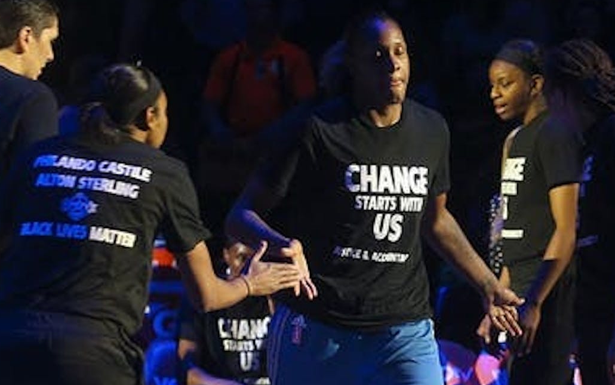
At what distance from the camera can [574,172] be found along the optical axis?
14.6 metres

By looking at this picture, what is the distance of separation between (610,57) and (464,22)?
856 mm

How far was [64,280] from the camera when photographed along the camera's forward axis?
11.3 metres

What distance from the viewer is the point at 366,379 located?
13349mm

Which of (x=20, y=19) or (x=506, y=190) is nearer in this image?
(x=20, y=19)

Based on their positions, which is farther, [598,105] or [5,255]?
[598,105]

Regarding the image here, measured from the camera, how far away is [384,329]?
1326 centimetres

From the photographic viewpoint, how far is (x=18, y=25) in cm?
1340

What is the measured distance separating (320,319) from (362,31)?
3.43ft

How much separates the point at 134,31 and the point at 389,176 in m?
9.10

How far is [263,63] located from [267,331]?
448 centimetres

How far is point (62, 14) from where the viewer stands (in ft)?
74.3

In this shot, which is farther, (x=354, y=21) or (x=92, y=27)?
(x=92, y=27)

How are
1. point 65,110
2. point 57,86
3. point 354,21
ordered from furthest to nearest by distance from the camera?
point 57,86 → point 65,110 → point 354,21

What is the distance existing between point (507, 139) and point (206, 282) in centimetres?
429

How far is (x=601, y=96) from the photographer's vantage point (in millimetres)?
13900

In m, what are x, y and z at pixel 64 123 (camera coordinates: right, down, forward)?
(-1.06, -0.30, 16.71)

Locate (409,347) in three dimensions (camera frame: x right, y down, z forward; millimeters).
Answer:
(354, 535, 13226)

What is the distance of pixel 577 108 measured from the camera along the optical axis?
14.1m

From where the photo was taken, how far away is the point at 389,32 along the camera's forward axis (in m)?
13.4

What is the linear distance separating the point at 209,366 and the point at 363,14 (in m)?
4.00

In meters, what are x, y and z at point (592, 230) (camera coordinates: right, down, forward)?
(1.03, 0.14, 13.80)

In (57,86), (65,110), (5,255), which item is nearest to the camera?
(5,255)
